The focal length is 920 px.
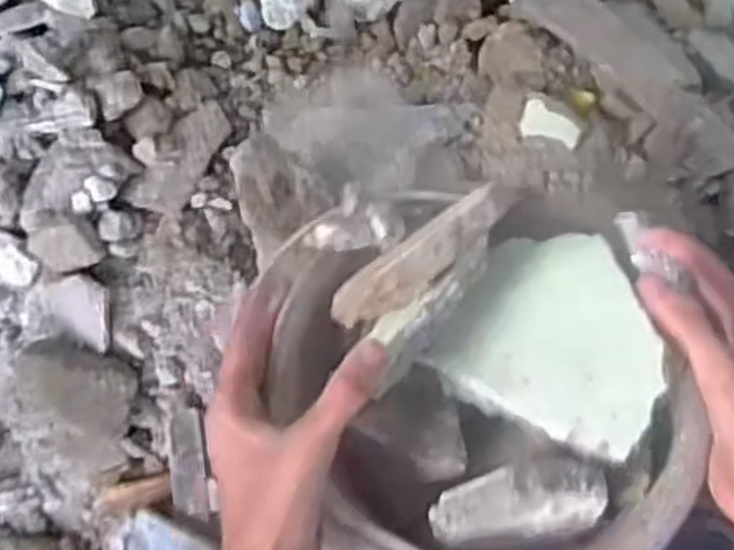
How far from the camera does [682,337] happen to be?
1.488 ft

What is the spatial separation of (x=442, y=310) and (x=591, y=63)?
0.386 m

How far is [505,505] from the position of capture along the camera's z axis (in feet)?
1.523

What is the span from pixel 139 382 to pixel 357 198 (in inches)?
13.42

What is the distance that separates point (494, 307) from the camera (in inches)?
19.92

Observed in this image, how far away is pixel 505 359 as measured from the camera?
1.607ft

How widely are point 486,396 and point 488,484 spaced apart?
0.148 ft

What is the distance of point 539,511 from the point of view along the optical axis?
0.474 m

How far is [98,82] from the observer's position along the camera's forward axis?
30.72 inches

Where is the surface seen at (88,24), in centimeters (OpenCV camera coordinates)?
(-24.1, -22.1, 81.4)

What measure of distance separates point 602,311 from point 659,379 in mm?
48

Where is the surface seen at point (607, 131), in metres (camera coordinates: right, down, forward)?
(0.215, -0.129, 0.800)

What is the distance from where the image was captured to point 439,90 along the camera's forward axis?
83.9cm

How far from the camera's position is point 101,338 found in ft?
2.574

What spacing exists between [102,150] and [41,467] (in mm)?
291

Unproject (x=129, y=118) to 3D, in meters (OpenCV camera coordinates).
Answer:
(-0.197, -0.133, 0.788)

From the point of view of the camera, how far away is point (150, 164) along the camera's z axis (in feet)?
2.580
